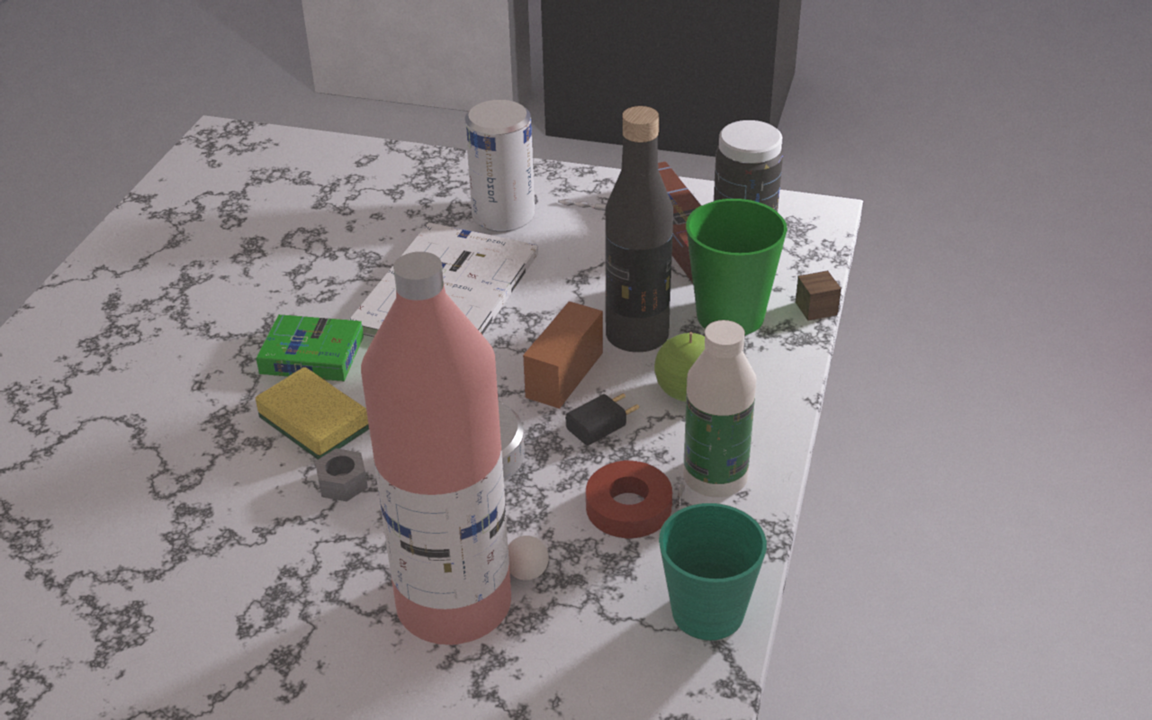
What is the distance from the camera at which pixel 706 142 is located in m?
3.242

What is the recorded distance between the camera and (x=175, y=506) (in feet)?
3.737

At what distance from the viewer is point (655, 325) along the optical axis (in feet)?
4.165

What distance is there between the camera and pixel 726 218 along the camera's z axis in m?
1.301

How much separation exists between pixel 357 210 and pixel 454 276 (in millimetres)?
179

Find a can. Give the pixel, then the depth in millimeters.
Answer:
(500,165), 1386 millimeters

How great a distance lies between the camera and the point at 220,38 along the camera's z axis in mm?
3786

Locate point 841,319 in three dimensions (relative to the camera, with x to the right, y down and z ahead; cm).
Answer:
(53.1, -8.0, 277.5)

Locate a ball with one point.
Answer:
(527, 557)

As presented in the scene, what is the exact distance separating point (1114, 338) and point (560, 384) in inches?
72.64

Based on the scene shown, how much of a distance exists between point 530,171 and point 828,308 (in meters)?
0.335

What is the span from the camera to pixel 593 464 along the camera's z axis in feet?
3.835

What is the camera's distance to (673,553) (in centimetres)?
102.6

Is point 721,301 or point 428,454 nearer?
point 428,454

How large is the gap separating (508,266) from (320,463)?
1.060ft

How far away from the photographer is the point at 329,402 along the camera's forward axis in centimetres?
119.9

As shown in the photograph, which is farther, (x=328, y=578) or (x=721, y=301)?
(x=721, y=301)

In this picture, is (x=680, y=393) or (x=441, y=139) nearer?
(x=680, y=393)

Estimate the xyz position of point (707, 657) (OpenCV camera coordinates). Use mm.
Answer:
(96, 216, 1010)
